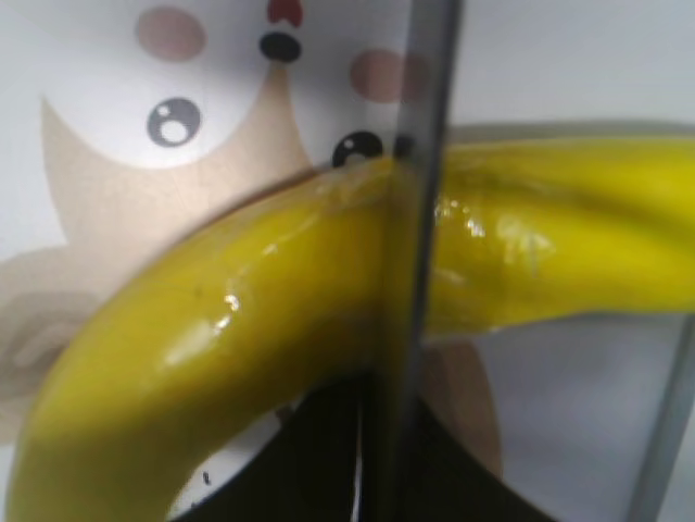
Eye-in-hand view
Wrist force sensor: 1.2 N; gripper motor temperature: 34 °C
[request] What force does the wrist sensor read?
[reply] The wrist force sensor reads 1.2 N.
[request] How far is the spot at (464, 489) from me, looking through this camera? Give it in metres.
[reply] 0.07
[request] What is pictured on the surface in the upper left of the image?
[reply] It is a cartoon animal face, upside down, with round eyes and pink cheeks.
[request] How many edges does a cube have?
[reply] Twelve edges.
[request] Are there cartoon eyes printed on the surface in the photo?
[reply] Yes, there are.
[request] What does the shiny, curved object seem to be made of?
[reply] Glossy plastic, it seems.
